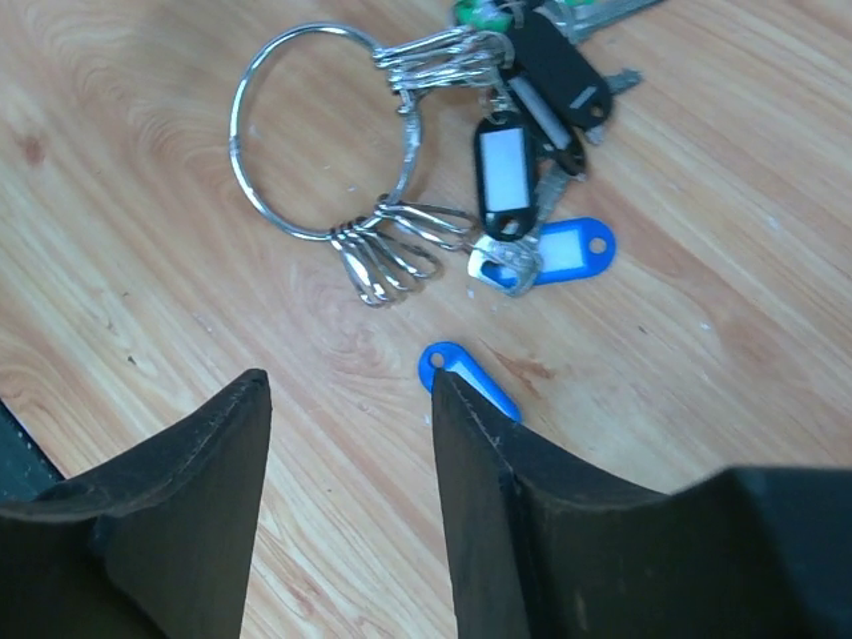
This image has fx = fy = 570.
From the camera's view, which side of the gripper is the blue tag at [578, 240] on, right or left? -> right
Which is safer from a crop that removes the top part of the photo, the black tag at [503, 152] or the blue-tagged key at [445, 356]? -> the blue-tagged key
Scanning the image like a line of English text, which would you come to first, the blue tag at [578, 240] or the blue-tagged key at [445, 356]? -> the blue-tagged key
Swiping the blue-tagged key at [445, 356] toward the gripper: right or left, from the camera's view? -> left
